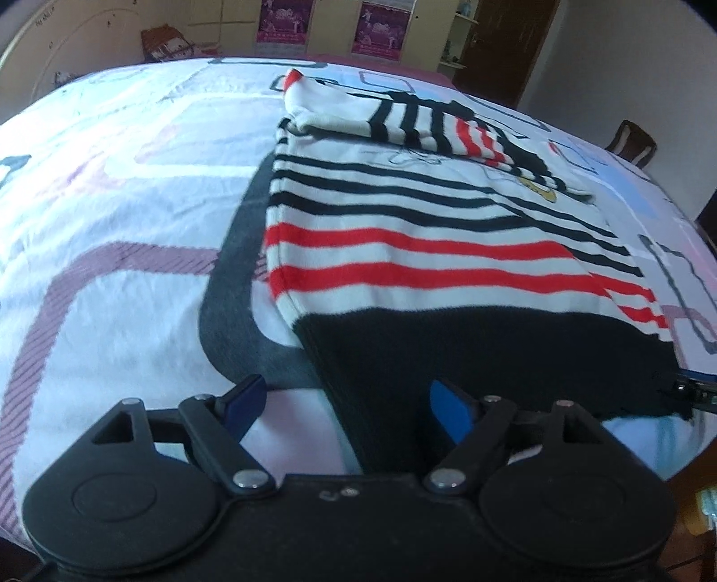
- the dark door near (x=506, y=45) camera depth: 2258 mm
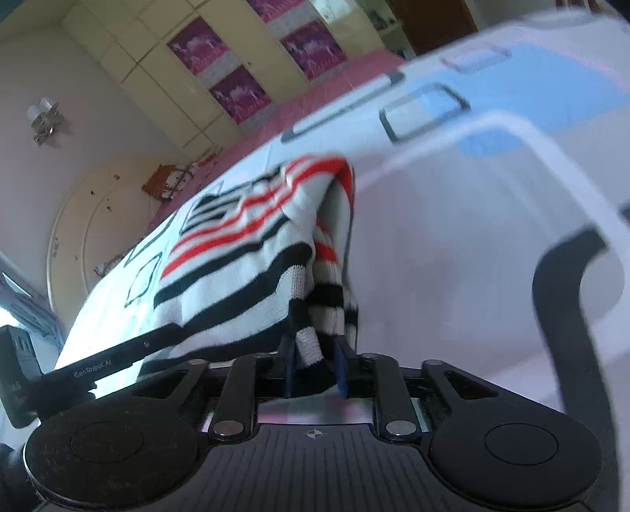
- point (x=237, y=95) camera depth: 2117 mm
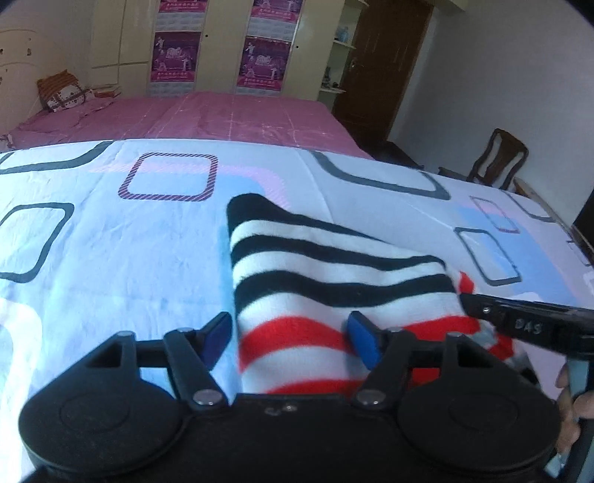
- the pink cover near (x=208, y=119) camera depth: 1086 mm
